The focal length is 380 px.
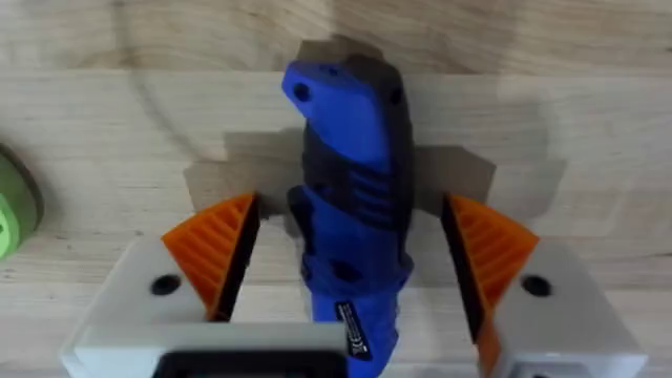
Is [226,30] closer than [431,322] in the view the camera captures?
Yes

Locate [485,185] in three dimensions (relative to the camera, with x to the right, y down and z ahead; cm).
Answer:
(7.4, 0.1, 19.6)

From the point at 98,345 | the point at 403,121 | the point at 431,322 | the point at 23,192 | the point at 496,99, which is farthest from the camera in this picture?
the point at 431,322

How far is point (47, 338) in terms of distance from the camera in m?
0.28

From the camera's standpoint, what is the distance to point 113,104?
171 mm

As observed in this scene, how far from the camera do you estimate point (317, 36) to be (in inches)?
6.07

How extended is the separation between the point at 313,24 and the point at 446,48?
0.06 meters

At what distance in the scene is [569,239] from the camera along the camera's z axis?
0.22m

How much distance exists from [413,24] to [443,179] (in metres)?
0.08

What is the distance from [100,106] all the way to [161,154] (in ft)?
0.11

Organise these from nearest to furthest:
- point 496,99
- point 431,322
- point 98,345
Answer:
point 98,345 → point 496,99 → point 431,322

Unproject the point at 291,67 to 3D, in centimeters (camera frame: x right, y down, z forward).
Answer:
(-2.0, -4.7, 15.7)

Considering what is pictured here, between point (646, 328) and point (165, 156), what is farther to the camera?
point (646, 328)

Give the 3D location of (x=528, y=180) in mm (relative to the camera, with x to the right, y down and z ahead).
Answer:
(95, -2, 194)

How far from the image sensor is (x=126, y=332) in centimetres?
12.0

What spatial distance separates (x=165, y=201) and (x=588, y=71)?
0.21 meters

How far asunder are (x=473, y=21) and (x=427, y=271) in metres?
0.14

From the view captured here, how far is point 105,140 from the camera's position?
182mm

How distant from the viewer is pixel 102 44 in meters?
0.16

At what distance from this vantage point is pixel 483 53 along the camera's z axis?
0.16m

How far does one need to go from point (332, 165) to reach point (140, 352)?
8.7cm

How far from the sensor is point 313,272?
0.18m

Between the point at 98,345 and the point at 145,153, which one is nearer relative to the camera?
the point at 98,345
